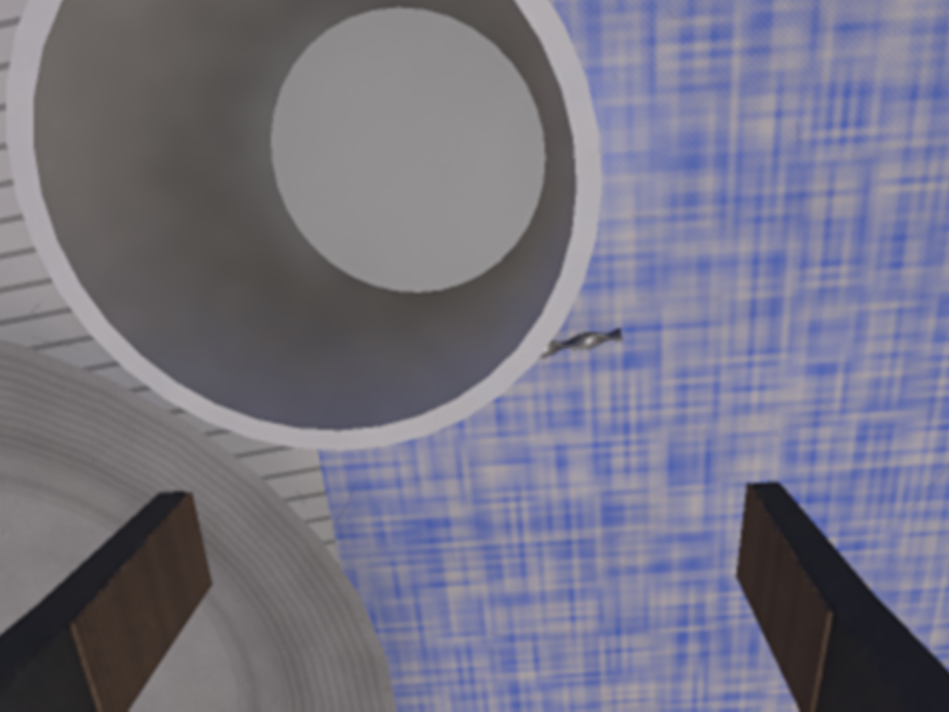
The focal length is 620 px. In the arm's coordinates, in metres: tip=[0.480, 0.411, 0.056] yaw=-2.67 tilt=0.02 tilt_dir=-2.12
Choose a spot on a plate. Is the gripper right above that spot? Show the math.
Plate: at (36, 495)
Going straight down, the gripper lands at: (485, 394)
Offset right in the image ~ -0.125 m
Offset up in the image ~ -0.025 m
Image right, in the arm's axes = (cos(yaw), sin(yaw)) = (cos(-2.67), sin(-2.67)) = (-0.891, -0.454)
Image up, in the arm's axes = (-sin(yaw), cos(yaw)) = (0.454, -0.891)
Move = offset right * image right + offset up * image up = -0.125 * (-0.891, -0.454) + (-0.025) * (0.454, -0.891) = (0.100, 0.079) m
Target = tip + move = (0.480, 0.411) + (0.100, 0.079) = (0.580, 0.490) m
Distance to move = sqrt(0.100**2 + 0.079**2) = 0.127 m
Lined up (within 0.02 m)? 0.127 >= 0.02, so no
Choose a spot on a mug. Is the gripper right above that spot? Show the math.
Mug: at (309, 182)
Going straight down, the gripper lands at: (485, 394)
Offset right in the image ~ -0.039 m
Offset up in the image ~ 0.057 m
Image right, in the arm's axes = (cos(yaw), sin(yaw)) = (cos(-2.67), sin(-2.67)) = (-0.891, -0.454)
Image up, in the arm's axes = (-sin(yaw), cos(yaw)) = (0.454, -0.891)
Move = offset right * image right + offset up * image up = -0.039 * (-0.891, -0.454) + 0.057 * (0.454, -0.891) = (0.061, -0.033) m
Target = tip + move = (0.480, 0.411) + (0.061, -0.033) = (0.541, 0.378) m
Distance to move = sqrt(0.061**2 + (-0.033)**2) = 0.069 m
Lined up (within 0.02 m)? 0.069 >= 0.02, so no
